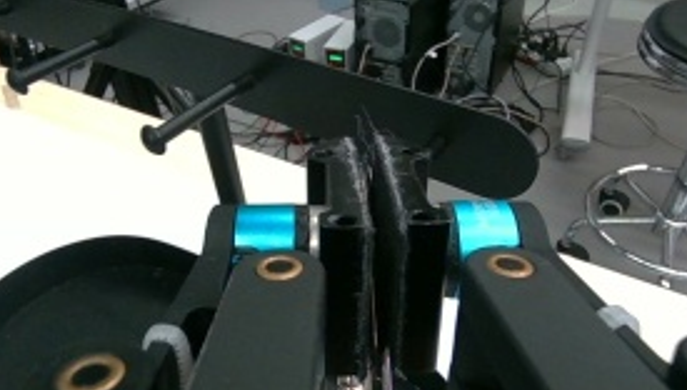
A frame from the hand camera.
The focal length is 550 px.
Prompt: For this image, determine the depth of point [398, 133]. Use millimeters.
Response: Depth: 150 mm.

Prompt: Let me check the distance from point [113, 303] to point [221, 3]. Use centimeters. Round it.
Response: Around 222 cm.

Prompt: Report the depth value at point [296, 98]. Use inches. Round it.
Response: Roughly 6 in from the viewpoint.

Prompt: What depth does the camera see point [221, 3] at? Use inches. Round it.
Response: Maybe 92 in.

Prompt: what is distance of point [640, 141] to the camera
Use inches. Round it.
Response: I'd say 59 in.

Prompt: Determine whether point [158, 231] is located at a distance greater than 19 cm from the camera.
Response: Yes.

